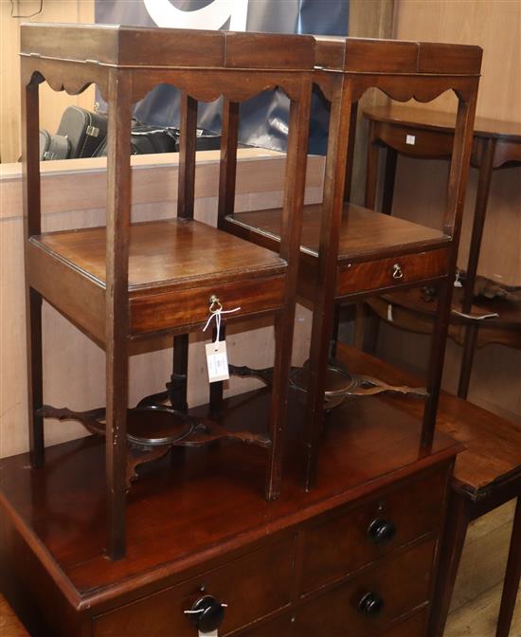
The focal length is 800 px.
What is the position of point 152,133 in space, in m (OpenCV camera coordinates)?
(-0.30, -0.51, 2.18)

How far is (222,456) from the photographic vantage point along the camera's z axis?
5.25 feet

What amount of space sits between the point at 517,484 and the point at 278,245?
0.83m

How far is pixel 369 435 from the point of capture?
1716 millimetres

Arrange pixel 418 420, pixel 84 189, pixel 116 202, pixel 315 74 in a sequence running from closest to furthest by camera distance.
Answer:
pixel 116 202
pixel 315 74
pixel 84 189
pixel 418 420

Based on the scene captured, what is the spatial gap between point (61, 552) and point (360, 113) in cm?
167

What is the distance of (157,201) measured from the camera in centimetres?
161

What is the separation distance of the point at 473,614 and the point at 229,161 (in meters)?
1.34

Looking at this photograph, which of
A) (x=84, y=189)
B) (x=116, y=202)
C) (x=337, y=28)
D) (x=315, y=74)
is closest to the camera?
(x=116, y=202)

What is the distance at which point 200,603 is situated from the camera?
134 cm

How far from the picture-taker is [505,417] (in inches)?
103

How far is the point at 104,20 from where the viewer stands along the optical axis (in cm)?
313

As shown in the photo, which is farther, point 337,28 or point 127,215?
point 337,28

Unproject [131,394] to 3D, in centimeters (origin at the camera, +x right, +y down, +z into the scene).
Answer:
(-27, 16, 169)

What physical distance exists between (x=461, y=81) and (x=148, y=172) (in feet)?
2.03

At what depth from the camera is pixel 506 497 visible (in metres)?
1.79

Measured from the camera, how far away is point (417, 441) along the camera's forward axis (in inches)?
66.9

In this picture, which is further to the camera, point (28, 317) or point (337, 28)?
point (337, 28)

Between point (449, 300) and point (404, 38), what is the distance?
4.19 feet

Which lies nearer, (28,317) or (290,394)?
(28,317)

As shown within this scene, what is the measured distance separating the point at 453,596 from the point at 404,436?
68 centimetres

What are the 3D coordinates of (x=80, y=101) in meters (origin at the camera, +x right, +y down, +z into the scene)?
(-0.86, -1.03, 3.80)

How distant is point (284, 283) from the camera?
1.31m
